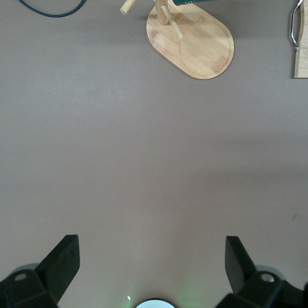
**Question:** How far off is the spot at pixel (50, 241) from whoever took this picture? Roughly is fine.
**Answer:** The spot at pixel (50, 241) appears at a camera distance of 70 cm.

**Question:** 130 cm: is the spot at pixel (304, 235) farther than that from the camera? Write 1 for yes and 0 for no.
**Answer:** 0

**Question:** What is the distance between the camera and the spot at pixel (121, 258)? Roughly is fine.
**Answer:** The spot at pixel (121, 258) has a depth from the camera of 70 cm.

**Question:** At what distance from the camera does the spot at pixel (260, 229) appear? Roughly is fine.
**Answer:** The photo places the spot at pixel (260, 229) at a depth of 66 cm.

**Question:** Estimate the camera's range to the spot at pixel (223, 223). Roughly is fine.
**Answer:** The photo places the spot at pixel (223, 223) at a depth of 66 cm.

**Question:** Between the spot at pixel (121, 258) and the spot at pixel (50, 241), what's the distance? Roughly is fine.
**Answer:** Taking depth into account, the spot at pixel (121, 258) and the spot at pixel (50, 241) are 20 cm apart.

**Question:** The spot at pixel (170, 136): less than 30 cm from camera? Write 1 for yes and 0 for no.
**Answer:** 0

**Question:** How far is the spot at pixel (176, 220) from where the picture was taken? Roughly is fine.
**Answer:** The distance between the lens and the spot at pixel (176, 220) is 67 cm.

